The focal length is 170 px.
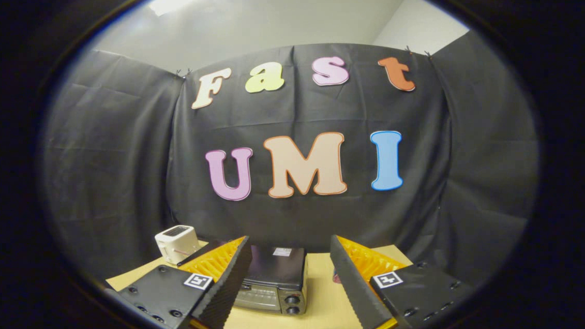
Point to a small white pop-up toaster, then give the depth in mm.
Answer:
(177, 243), 522 mm

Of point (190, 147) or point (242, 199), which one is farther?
point (190, 147)

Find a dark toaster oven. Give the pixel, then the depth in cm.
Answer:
(275, 278), 29.9 cm

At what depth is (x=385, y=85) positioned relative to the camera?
672 mm

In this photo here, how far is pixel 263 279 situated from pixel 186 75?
5.064ft

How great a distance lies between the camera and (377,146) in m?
0.67

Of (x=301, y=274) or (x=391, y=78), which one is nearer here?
(x=301, y=274)

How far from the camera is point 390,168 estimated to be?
0.66m

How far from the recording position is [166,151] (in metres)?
0.88

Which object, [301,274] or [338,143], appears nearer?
[301,274]

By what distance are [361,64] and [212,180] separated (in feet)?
3.56

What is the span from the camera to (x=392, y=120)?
0.66 meters

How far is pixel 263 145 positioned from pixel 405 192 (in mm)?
711

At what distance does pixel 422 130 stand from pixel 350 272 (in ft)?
2.80

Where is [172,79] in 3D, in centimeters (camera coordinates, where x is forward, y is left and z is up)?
(87.8, 91.5, 75.2)

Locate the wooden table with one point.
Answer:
[320, 299]

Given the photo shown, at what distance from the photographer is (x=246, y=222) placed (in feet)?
2.61

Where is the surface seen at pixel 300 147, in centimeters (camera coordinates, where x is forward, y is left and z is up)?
(73.4, -3.6, 8.7)

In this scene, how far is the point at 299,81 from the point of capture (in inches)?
30.10

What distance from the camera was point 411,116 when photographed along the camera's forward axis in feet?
2.11
